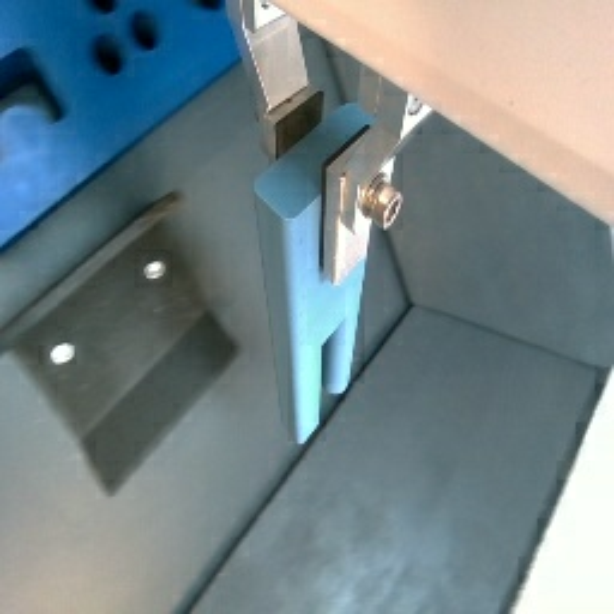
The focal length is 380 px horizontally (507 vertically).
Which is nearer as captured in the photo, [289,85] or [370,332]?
[289,85]

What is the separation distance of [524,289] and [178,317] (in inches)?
14.52

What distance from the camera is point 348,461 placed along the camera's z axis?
0.373 metres

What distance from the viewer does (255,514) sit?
0.358m

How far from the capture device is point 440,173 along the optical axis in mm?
388

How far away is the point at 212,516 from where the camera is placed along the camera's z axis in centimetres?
33.3

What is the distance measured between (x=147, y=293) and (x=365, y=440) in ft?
0.772

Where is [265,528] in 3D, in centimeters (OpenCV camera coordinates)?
(-3.2, 15.4, 34.4)

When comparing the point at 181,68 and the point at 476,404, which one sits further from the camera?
the point at 476,404

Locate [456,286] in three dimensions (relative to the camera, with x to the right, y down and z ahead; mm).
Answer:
(181, -17, 430)

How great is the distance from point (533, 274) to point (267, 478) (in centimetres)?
33.0

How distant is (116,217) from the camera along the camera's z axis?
0.907 ft

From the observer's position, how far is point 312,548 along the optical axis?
13.43 inches

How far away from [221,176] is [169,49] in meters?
0.090

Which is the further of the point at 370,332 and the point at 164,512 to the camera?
the point at 370,332

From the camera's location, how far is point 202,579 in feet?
1.089

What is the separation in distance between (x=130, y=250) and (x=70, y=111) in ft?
0.269

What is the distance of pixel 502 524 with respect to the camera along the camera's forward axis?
0.362 meters

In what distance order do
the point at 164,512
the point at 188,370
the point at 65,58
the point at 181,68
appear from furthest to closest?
the point at 164,512 > the point at 188,370 > the point at 181,68 > the point at 65,58

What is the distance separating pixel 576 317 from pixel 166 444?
0.443m

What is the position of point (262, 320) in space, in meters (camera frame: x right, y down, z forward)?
(-0.035, 0.009, 0.350)

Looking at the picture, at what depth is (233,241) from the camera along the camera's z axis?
329 mm

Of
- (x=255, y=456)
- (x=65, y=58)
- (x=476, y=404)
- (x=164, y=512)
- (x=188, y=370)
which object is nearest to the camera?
(x=65, y=58)
